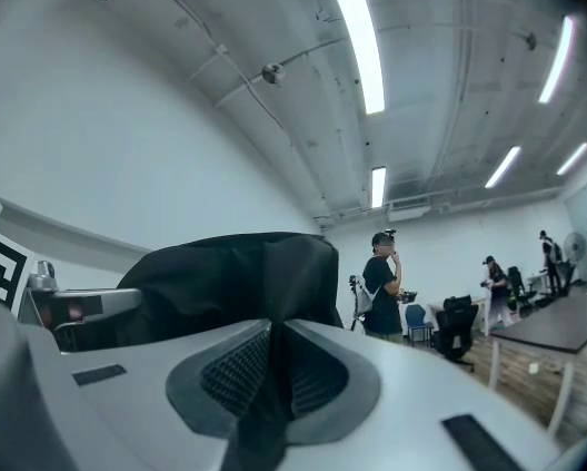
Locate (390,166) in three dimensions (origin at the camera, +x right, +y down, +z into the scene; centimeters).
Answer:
(181.8, -127.4, 280.8)

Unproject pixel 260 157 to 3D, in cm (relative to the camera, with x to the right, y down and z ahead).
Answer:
(-42.7, -105.2, 211.0)

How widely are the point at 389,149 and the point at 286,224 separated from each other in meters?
2.133

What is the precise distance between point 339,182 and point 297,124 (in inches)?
56.38

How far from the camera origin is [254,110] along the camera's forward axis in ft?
5.289

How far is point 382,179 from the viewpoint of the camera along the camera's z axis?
2293 mm

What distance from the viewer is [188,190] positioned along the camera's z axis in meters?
1.026

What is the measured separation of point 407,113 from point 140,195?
3075mm

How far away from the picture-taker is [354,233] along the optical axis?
4170mm

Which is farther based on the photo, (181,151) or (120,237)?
(181,151)

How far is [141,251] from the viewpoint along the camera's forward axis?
0.712m

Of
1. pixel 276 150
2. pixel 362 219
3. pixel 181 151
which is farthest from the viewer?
pixel 362 219

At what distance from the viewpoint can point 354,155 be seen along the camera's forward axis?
249.3cm

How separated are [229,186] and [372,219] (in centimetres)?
370.4

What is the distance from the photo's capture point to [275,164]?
239.8 centimetres

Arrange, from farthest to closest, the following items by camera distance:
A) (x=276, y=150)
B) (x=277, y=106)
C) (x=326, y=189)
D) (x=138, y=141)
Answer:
1. (x=326, y=189)
2. (x=276, y=150)
3. (x=277, y=106)
4. (x=138, y=141)

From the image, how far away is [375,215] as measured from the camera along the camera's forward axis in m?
4.083

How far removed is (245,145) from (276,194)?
79.1 cm

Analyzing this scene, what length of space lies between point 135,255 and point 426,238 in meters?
4.816

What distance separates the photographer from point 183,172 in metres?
1.005

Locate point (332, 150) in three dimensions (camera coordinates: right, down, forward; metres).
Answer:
(0.619, -1.292, 2.413)

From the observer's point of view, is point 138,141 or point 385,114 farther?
point 385,114

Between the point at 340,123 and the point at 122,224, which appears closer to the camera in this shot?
the point at 122,224
